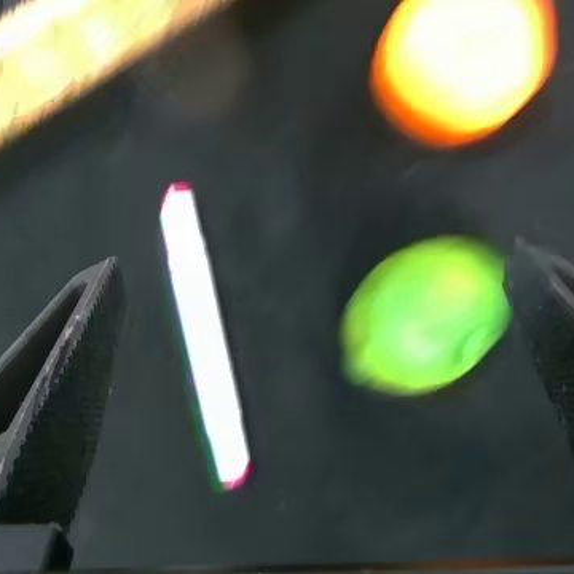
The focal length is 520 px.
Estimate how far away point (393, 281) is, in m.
0.22
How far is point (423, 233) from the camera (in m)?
0.27
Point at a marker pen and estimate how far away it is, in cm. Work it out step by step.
Position in the image: (204, 334)
Edges: (171, 184), (236, 488)
Size in pixels = √((236 − 171)² + (488 − 184)²) = 311 px
True size ≈ 16.5 cm
Distance = focal length × true size / size in pixels = 520 × 16.5 / 311 = 27.6 cm
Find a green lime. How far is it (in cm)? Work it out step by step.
Position in the image: (428, 313)
Edges: (413, 243), (434, 390)
Size in pixels = √((434 − 413)² + (390 − 243)²) = 148 px
True size ≈ 6.6 cm
Distance = focal length × true size / size in pixels = 520 × 6.6 / 148 = 23.2 cm
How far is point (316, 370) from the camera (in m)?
0.28
